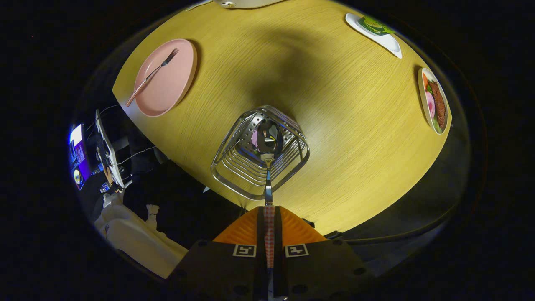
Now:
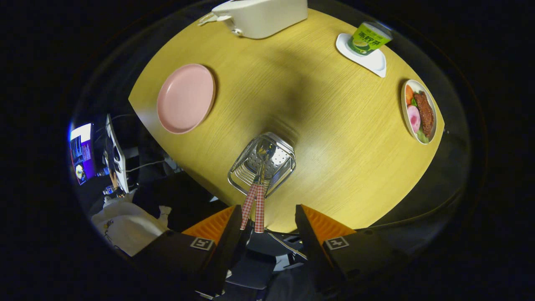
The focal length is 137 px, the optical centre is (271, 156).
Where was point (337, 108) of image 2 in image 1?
[354, 79]
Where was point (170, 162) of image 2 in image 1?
[158, 148]
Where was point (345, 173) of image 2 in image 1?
[359, 158]
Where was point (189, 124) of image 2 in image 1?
[167, 105]
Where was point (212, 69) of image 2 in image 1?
[196, 41]
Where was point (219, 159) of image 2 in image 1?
[205, 143]
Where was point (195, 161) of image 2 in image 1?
[179, 147]
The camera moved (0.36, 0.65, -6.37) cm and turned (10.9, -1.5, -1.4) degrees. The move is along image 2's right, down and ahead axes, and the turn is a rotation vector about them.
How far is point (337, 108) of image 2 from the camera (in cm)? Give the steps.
Match in image 1: (354, 79)
Lens distortion: too large to triangulate
Depth ≈ 23.4 cm
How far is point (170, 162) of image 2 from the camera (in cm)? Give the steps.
Match in image 1: (158, 148)
Lens distortion: too large to triangulate
Depth ≈ 81.9 cm
